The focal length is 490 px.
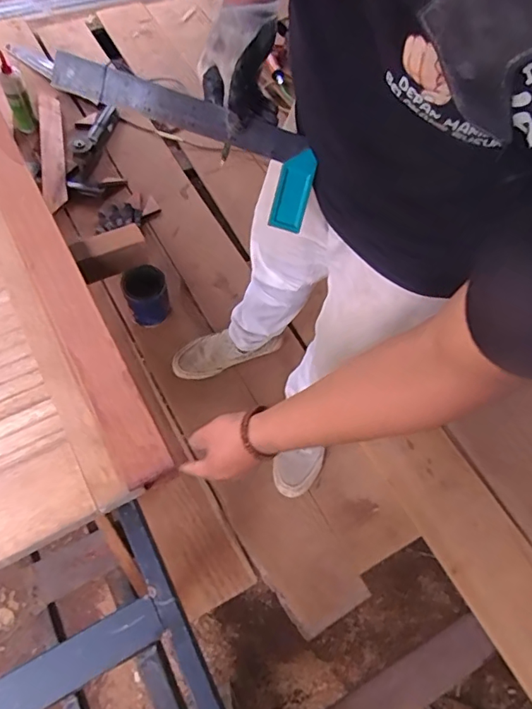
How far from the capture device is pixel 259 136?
572 mm

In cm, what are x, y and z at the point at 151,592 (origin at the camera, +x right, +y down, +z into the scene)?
(-15.7, 32.6, 67.2)

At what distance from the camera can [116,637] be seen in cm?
63.9

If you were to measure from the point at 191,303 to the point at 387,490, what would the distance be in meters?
0.692

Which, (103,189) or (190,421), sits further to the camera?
(103,189)

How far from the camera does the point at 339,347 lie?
684mm

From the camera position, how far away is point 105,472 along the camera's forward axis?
62.7 cm

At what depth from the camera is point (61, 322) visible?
70.9 centimetres

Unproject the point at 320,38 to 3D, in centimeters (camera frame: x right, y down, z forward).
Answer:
(3.4, -20.2, 31.3)

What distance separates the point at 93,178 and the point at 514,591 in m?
1.555

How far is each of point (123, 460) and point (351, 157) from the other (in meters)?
0.457

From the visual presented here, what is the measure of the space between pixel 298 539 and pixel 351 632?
79.0 cm

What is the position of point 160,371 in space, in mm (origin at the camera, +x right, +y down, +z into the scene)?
(-269, 43, 1253)

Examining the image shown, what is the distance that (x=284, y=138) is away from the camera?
583mm

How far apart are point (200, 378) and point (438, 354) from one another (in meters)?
0.926

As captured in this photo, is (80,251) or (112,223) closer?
(80,251)

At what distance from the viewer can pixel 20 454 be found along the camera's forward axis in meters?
0.641

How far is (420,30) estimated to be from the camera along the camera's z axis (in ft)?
0.762

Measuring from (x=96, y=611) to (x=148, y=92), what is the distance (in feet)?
5.292

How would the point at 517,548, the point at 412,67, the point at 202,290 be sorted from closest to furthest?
the point at 412,67, the point at 517,548, the point at 202,290

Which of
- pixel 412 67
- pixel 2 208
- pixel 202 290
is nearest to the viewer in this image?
pixel 412 67

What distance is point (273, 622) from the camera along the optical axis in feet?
5.493

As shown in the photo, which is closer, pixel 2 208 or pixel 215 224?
pixel 2 208
